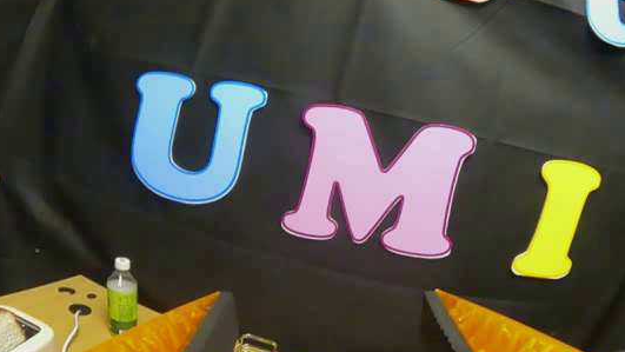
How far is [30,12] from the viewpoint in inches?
33.75

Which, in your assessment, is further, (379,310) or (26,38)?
(26,38)

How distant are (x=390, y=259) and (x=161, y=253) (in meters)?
0.507

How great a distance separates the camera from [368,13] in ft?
2.387

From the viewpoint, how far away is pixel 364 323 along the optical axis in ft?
2.431

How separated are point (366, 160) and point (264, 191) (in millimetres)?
216

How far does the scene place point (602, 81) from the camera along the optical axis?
63.6 cm

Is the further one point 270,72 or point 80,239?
point 80,239

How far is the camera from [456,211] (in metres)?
0.710

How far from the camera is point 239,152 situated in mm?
783

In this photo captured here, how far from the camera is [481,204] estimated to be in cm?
70.1

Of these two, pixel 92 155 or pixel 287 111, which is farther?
pixel 92 155

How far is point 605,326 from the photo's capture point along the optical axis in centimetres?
65.9

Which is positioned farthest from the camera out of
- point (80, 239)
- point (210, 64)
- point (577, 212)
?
point (80, 239)

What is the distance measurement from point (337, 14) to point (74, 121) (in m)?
0.738

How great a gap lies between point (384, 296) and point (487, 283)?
0.702 feet

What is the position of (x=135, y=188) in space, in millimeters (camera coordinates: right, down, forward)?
(-414, 42, 840)

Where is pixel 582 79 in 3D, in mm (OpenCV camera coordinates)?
(569, -222, 646)

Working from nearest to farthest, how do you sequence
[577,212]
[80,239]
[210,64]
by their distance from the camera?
1. [577,212]
2. [210,64]
3. [80,239]

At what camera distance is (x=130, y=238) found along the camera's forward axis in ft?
2.783

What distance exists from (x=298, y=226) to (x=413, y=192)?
0.781 ft

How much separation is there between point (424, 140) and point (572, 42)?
42.8 centimetres

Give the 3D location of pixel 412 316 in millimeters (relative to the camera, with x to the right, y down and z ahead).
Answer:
(197, 332, 723)
